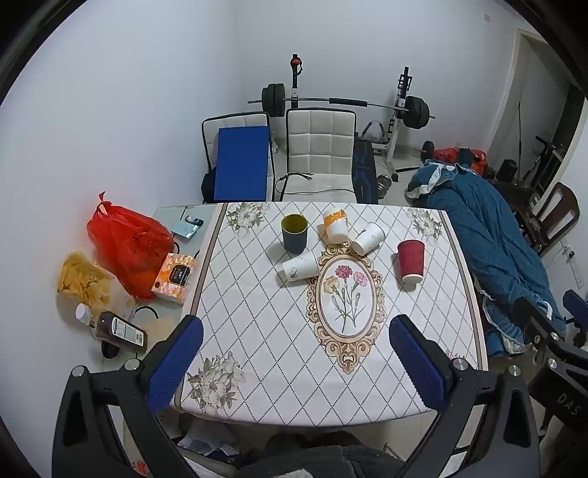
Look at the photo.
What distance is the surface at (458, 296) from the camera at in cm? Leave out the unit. 56
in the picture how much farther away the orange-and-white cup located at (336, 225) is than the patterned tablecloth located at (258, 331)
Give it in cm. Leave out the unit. 11
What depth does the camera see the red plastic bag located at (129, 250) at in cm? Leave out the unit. 52
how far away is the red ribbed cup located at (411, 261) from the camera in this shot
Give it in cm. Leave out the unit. 57
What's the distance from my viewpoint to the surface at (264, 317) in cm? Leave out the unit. 56
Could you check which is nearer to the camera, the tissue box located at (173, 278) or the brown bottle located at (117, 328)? brown bottle
